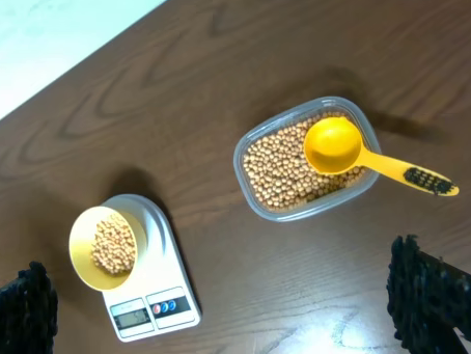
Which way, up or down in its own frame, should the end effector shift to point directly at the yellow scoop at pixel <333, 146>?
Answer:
Down
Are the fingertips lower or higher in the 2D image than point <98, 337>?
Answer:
Higher
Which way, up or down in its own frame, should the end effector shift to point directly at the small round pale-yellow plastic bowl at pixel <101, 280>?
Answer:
Down
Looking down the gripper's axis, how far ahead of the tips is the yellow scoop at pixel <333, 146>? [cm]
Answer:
29.6 centimeters
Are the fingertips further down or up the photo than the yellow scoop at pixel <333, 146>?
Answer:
Down
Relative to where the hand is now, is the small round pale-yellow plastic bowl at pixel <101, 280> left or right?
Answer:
Left
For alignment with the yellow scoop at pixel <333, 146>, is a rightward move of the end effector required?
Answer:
Yes
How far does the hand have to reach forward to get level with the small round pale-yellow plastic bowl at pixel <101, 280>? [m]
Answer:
0.302 meters
